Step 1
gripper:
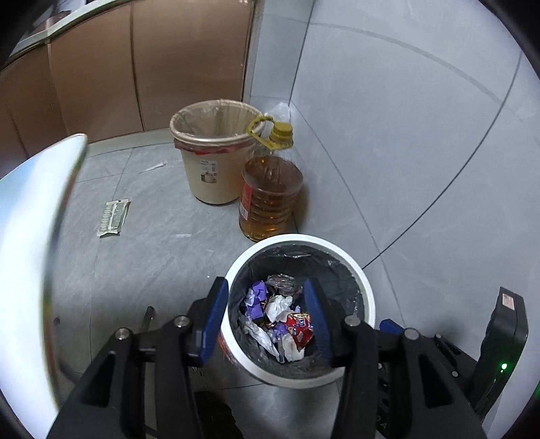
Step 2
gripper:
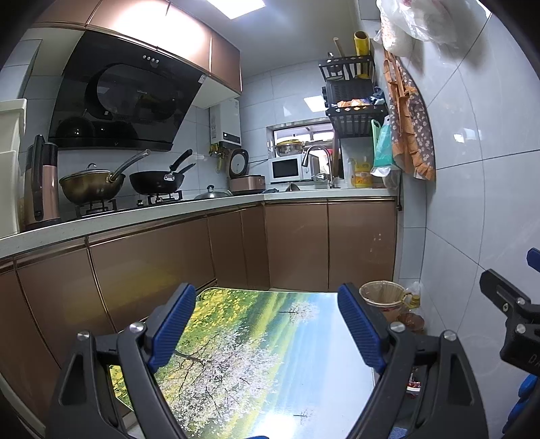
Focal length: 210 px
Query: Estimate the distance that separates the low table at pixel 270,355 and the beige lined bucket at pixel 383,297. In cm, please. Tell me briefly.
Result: Approximately 91.3 cm.
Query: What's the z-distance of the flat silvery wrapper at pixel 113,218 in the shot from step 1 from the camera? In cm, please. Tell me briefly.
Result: Approximately 59.4 cm.
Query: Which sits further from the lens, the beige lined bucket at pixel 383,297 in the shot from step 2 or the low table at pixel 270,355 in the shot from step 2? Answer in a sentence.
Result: That's the beige lined bucket.
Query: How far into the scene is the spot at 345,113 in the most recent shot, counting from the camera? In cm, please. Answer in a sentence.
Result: Its depth is about 109.7 cm.
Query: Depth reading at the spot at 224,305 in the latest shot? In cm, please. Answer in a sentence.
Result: The camera is 66.1 cm from the spot at 224,305 in the latest shot.
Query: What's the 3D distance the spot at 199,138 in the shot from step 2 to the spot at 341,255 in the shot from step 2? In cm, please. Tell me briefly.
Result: 148.0 cm
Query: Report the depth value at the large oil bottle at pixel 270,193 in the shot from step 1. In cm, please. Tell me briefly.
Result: Roughly 47.0 cm.
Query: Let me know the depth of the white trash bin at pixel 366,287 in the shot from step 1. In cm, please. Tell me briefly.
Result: Approximately 31.2 cm.
